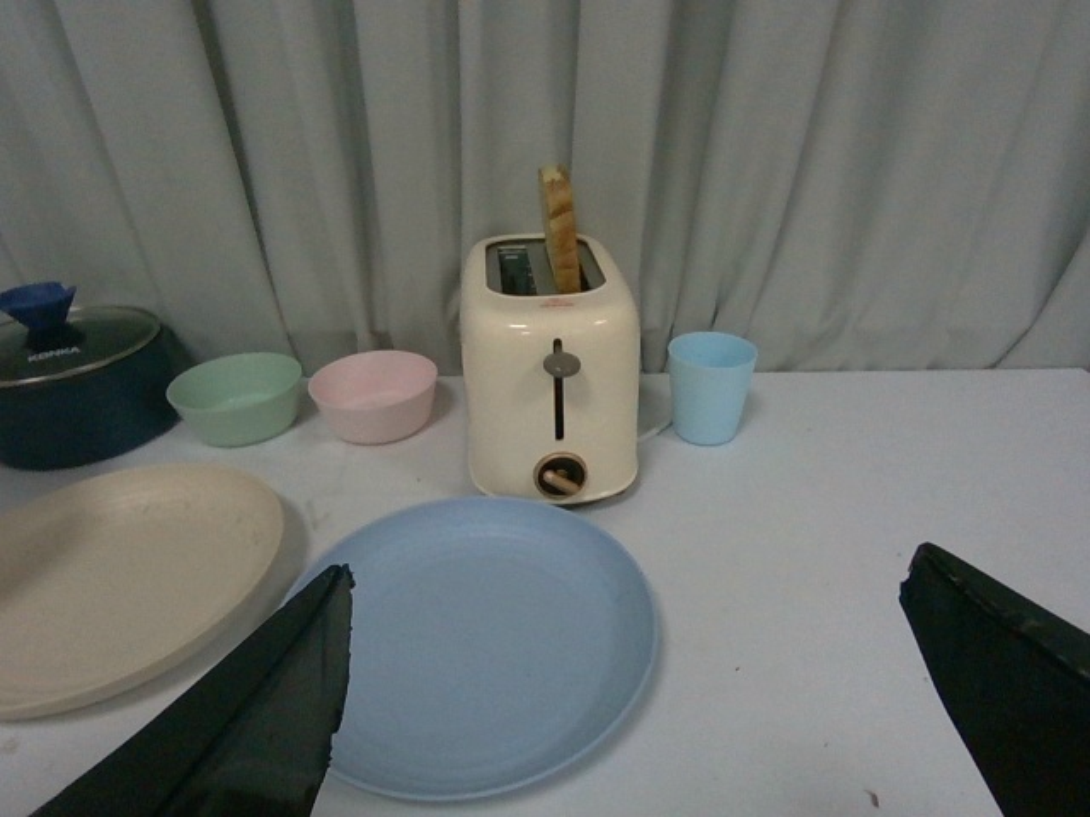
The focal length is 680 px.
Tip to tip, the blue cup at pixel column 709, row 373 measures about 0.105 m.
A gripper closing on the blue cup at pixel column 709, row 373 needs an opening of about 0.064 m.
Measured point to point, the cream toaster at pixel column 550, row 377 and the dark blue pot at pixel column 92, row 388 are 0.407 m apart.
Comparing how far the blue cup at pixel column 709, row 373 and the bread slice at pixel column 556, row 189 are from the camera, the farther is the blue cup.
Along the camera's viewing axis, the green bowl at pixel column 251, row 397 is 0.690 m out.
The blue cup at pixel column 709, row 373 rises 0.082 m from the table.
